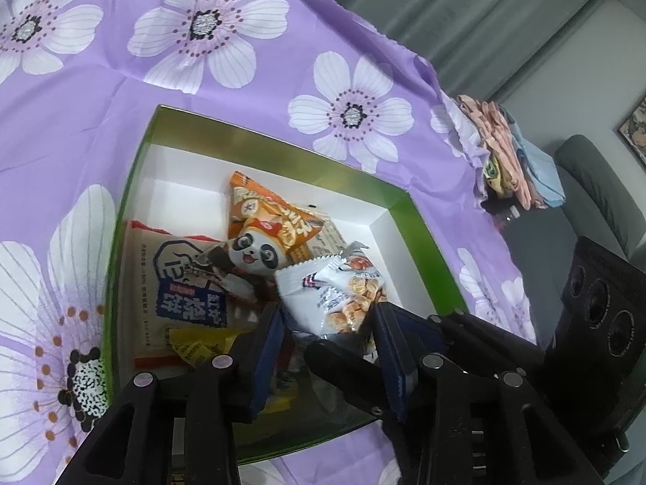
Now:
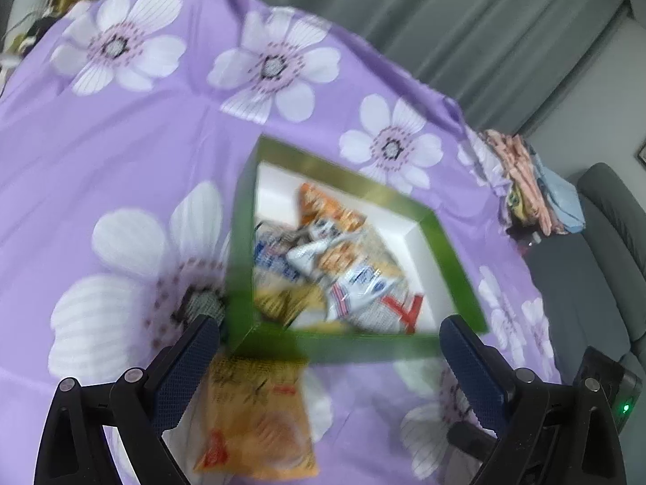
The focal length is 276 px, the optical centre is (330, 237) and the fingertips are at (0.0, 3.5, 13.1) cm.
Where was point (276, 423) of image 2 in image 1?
out of view
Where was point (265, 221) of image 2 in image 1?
[174, 237]
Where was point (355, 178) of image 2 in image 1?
[304, 156]
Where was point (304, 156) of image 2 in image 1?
[230, 129]
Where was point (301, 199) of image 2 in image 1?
[231, 197]
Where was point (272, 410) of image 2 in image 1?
out of view
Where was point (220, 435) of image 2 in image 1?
out of view
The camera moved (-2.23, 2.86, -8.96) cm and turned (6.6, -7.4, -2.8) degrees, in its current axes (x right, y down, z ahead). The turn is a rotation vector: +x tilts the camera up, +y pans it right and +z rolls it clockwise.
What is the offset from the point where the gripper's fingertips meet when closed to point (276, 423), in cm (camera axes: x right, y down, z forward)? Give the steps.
Same point in image 1: out of view, so can't triangulate
Depth ≈ 13.8 cm
Right of the camera ≈ -3.3 cm
Down from the camera ≈ 11.3 cm
From the fingertips = (right, down, depth) − fingertips = (-3.3, 11.3, 13.8) − (0.0, 3.5, 13.1) = (-3.3, 7.8, 0.7) cm
Is that point where the fingertips would close? no
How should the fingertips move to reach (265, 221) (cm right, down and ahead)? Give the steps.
Same point in image 1: (174, 237)
Lens distortion: too large to triangulate
Depth ≈ 26.2 cm
Right of the camera ≈ -6.3 cm
Down from the camera ≈ -1.6 cm
From the fingertips = (right, down, depth) − fingertips = (-6.3, -1.6, 26.2) − (0.0, 3.5, 13.1) = (-6.3, -5.1, 13.1) cm
Is that point where the fingertips would close? no
